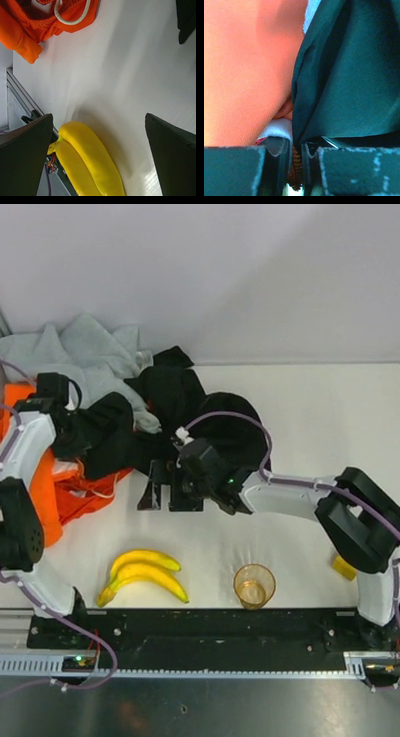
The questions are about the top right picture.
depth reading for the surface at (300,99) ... 11.3 centimetres.
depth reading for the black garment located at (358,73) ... 12.1 centimetres.
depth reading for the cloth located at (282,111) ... 12.3 centimetres.
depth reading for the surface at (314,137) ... 9.5 centimetres.
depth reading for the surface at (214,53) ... 12.0 centimetres.
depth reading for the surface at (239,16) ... 12.6 centimetres.
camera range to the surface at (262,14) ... 12.7 centimetres.
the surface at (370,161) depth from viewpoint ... 3.3 centimetres.
